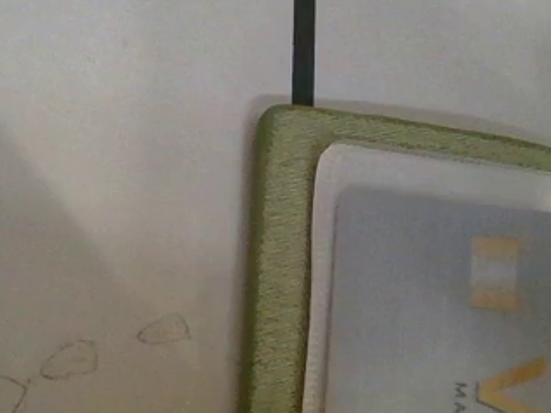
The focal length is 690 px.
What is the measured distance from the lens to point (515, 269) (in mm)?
112

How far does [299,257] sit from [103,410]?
1.32 inches

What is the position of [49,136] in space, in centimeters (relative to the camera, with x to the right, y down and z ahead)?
(-2.9, -0.9, 8.6)

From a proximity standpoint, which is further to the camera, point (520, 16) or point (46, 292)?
point (520, 16)

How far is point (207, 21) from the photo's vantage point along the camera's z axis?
99 millimetres

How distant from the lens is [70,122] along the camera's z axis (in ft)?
0.288

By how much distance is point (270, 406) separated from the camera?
9.5 centimetres

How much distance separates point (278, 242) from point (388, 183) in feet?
0.065

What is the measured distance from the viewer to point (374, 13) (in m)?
0.114

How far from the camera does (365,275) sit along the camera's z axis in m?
0.101

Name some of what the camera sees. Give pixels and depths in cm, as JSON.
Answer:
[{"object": "card holder", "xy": [273, 264], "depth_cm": 9.7}]

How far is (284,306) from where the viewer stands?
0.096 metres

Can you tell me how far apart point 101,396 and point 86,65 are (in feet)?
0.142

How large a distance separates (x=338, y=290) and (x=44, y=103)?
4.8 cm

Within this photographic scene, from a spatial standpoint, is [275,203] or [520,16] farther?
[520,16]

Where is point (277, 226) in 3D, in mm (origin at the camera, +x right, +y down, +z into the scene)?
(0, 3, 98)

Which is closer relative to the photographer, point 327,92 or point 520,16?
point 327,92

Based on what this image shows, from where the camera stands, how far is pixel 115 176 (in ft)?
0.296
